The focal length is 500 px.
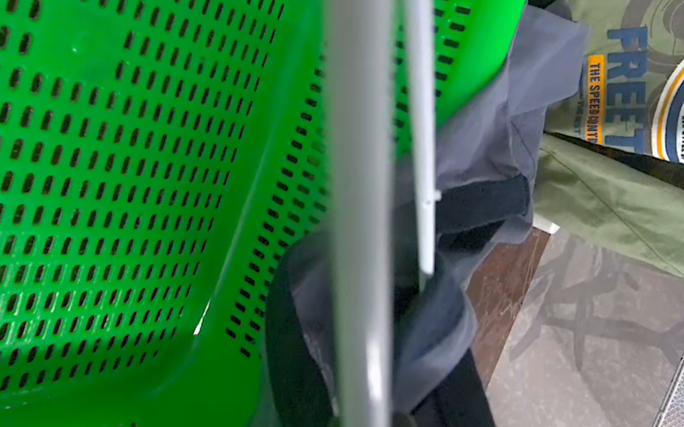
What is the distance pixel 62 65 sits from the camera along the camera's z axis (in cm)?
18.4

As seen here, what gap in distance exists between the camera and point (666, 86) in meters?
0.356

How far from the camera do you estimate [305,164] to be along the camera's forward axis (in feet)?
0.842

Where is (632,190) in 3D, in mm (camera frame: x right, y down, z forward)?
(225, -17, 376)

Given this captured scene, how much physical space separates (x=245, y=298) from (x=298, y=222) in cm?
5.0

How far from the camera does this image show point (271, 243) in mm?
268

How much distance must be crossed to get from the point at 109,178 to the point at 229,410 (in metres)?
0.128

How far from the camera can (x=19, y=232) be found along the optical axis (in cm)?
20.0

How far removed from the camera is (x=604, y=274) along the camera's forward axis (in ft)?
2.412

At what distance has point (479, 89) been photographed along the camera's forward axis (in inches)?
8.60

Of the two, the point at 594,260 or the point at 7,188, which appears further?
the point at 594,260

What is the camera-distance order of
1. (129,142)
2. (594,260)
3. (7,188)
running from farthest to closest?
(594,260)
(129,142)
(7,188)

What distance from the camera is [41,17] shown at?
0.174 metres

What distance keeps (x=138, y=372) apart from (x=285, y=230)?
97 mm

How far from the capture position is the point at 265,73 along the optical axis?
0.812 ft

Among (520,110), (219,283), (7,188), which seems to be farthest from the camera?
(520,110)

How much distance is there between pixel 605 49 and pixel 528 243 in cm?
33.1

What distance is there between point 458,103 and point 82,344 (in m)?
0.197

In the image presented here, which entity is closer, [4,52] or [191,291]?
[4,52]

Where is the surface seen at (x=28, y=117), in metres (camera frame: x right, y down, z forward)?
(-0.112, -0.033, 0.186)

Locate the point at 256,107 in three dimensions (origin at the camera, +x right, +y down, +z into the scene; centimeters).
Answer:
(-4.2, -5.1, 25.3)

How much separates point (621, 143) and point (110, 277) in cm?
35.0
